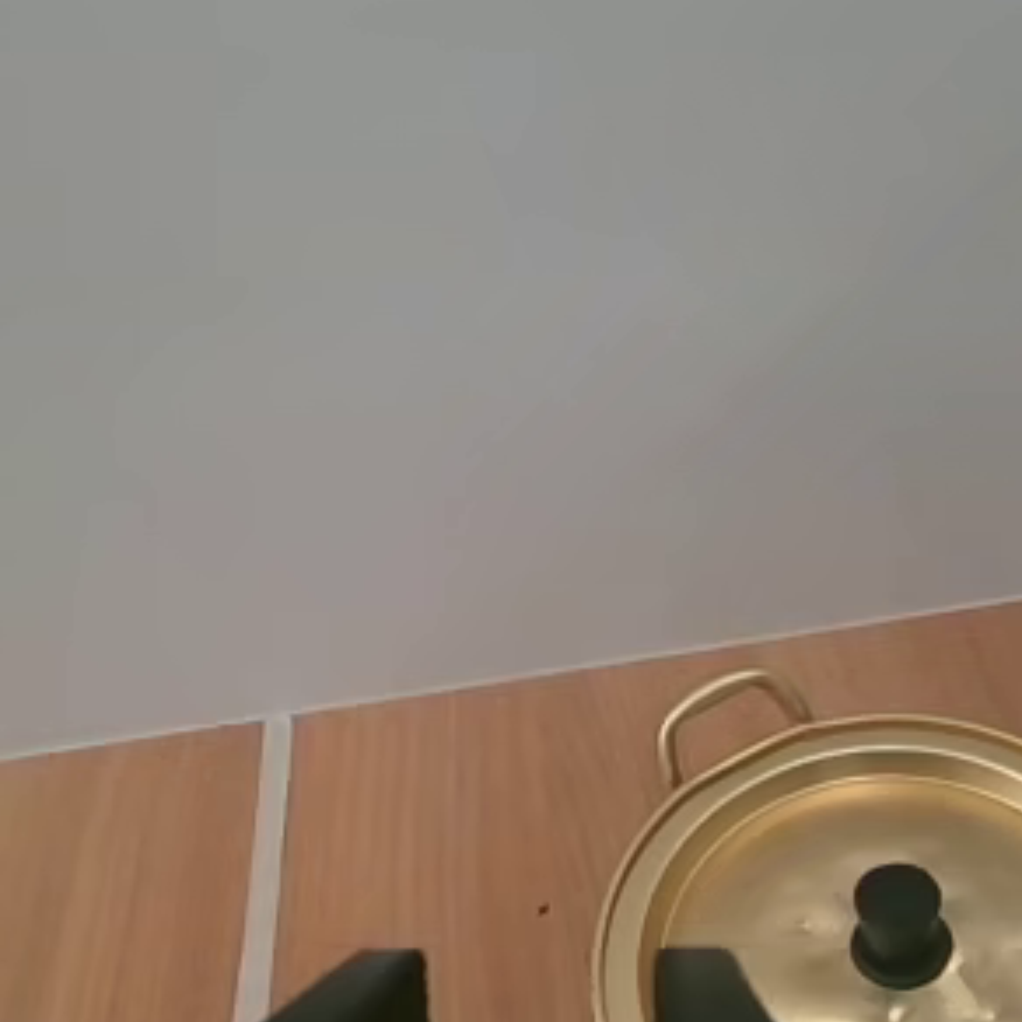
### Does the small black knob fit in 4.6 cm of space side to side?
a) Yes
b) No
a)

